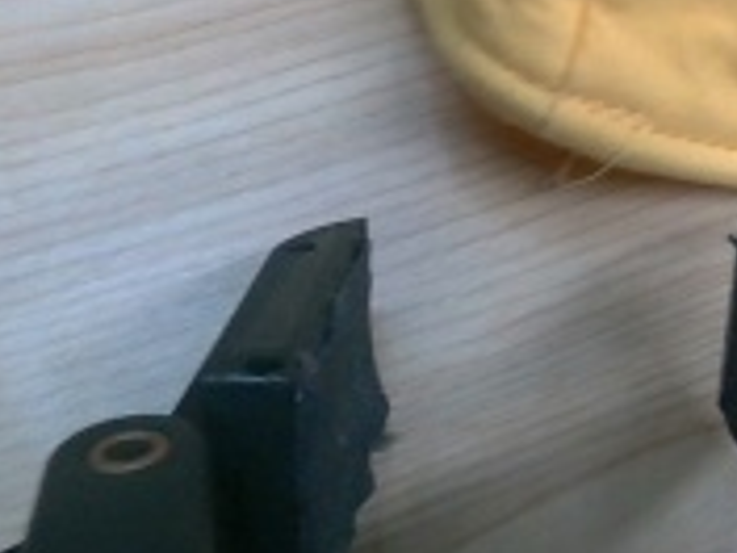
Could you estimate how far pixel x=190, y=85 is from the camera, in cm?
Around 12.6 cm.
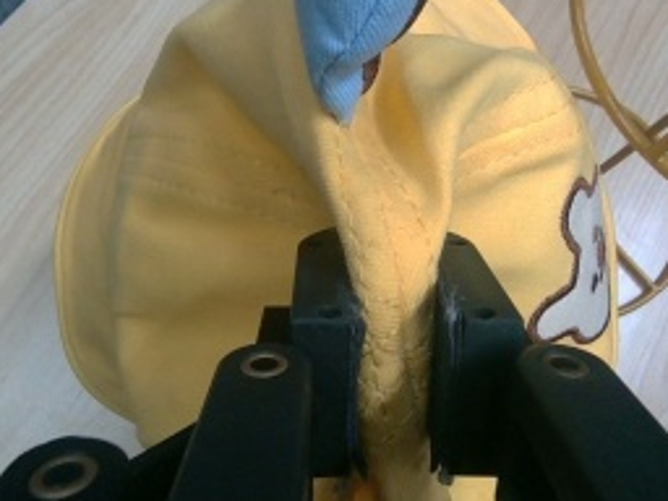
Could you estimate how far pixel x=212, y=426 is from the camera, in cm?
Around 6.2 cm.
